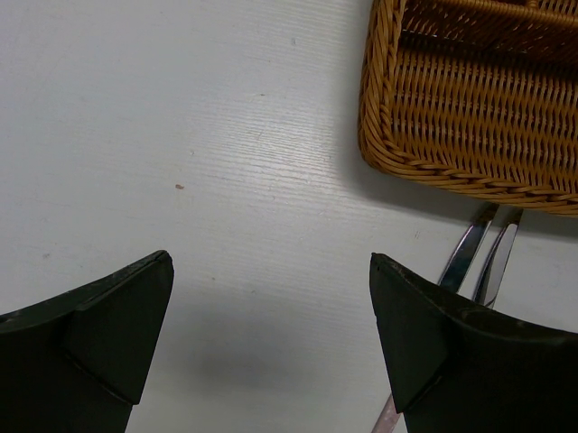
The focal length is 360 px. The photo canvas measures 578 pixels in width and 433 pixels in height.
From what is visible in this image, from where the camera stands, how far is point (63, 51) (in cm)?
28.7

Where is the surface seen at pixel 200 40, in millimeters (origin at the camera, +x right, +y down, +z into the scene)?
(-68, -149, 291)

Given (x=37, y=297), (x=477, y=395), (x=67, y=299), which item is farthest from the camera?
(x=37, y=297)

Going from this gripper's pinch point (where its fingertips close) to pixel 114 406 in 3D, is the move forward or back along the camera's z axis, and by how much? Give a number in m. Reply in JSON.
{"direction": "back", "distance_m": 0.050}

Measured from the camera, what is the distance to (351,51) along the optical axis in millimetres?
295

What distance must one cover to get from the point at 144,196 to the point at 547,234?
0.34m

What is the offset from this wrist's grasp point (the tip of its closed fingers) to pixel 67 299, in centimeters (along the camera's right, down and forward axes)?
(-5.1, 0.4, -5.7)

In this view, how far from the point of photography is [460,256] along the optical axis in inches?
11.58

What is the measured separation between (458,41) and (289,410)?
12.93 inches

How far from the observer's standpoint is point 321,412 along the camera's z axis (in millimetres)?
290

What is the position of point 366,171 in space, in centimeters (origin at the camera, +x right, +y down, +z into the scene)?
(7.0, -4.0, 29.4)

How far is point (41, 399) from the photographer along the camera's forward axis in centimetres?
7.1

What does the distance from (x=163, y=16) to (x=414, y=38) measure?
20.6cm

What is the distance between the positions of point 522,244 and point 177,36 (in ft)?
1.11

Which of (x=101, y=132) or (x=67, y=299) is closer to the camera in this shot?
(x=67, y=299)

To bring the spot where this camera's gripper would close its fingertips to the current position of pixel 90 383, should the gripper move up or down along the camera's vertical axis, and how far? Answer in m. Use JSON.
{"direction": "down", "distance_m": 0.024}

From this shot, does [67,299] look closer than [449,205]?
Yes

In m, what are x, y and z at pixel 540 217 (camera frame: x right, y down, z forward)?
(0.220, -0.002, 0.299)

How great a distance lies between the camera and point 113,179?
0.29 metres

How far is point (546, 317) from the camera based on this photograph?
0.30 m

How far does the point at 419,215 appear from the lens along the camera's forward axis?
0.29 m

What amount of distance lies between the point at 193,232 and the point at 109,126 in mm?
110

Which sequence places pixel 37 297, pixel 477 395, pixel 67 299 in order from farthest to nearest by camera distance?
pixel 37 297 → pixel 67 299 → pixel 477 395

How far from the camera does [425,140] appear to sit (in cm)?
28.7

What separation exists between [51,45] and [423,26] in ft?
0.97

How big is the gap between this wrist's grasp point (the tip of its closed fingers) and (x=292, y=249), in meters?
0.14
